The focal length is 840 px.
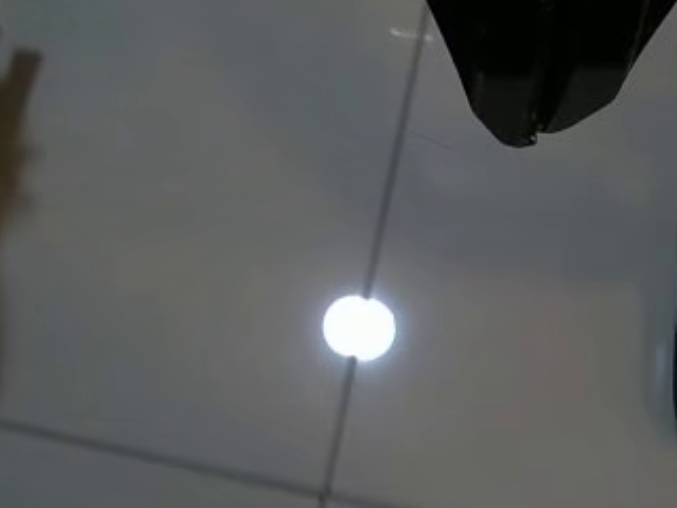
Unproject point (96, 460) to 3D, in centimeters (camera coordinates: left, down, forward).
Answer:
(19.0, 16.4, 69.9)

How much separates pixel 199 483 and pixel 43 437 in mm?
144

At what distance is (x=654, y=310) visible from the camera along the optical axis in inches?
23.69

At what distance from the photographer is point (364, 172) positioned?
0.682 meters

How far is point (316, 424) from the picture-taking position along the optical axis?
2.143 ft

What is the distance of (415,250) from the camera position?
66.0 cm

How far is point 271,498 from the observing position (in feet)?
2.137

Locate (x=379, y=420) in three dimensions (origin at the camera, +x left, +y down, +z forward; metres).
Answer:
(-0.033, 0.126, 0.641)

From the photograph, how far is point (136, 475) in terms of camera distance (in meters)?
0.686

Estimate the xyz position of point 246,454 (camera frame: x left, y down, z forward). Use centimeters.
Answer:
(6.9, 15.4, 66.4)

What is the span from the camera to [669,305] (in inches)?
23.61

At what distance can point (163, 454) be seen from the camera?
683mm

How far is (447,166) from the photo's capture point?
666 mm
